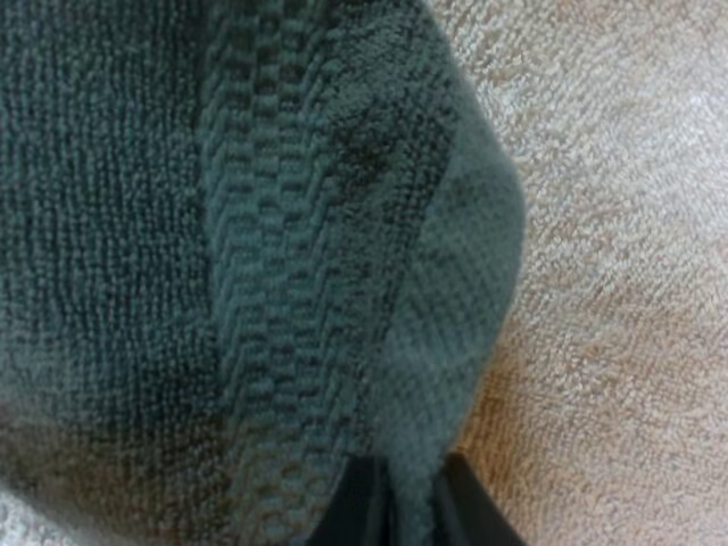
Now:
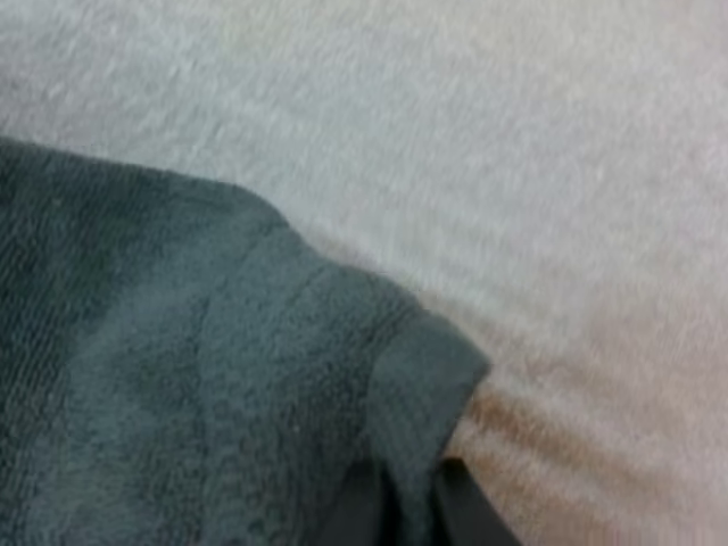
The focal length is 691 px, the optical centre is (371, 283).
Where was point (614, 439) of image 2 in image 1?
out of view
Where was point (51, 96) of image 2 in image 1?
out of view
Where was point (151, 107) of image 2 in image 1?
out of view
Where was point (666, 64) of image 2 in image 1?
out of view
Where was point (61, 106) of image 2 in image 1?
out of view
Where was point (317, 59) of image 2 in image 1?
out of view
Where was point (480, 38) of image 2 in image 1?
out of view
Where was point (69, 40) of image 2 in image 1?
out of view
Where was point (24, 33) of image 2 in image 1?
out of view
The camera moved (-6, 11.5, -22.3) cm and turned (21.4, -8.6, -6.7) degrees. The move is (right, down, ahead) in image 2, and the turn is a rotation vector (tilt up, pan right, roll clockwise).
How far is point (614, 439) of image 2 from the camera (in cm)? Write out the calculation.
Same point in image 1: out of view, so can't triangulate
Depth by eye ≈ 36.9 cm
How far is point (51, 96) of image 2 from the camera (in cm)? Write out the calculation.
Same point in image 1: out of view, so can't triangulate
Depth by eye ≈ 38.9 cm
